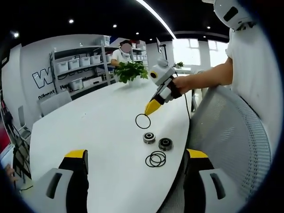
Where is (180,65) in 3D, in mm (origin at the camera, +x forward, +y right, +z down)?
(4058, 1918, -2035)

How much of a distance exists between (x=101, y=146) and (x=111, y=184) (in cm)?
15.3

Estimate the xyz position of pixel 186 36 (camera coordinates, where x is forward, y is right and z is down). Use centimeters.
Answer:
(387.0, 257.3, -406.0)

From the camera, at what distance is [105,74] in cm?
277.8

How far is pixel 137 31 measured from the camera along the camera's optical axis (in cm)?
360.6

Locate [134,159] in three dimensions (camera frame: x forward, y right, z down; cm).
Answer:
(23.8, -2.1, 15.0)

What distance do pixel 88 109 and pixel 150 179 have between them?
622 mm

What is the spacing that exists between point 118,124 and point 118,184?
276mm

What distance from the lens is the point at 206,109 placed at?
0.293 metres

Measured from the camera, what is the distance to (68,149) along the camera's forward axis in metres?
0.262

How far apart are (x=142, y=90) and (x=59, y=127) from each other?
2.446 feet

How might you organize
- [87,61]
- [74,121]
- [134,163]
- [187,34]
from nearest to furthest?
[134,163]
[74,121]
[87,61]
[187,34]

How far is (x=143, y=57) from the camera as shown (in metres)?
4.281

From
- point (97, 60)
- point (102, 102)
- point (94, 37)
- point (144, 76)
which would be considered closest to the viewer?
point (102, 102)

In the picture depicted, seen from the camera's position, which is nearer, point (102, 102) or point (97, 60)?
point (102, 102)

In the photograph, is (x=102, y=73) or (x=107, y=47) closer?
(x=107, y=47)

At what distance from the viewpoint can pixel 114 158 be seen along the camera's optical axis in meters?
0.240

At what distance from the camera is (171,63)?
5.002m

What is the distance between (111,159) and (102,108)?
0.436 metres

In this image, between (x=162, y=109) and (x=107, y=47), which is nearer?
(x=162, y=109)

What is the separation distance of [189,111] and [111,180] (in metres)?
0.448

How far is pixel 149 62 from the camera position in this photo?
17.473 ft

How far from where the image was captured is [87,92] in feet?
8.074
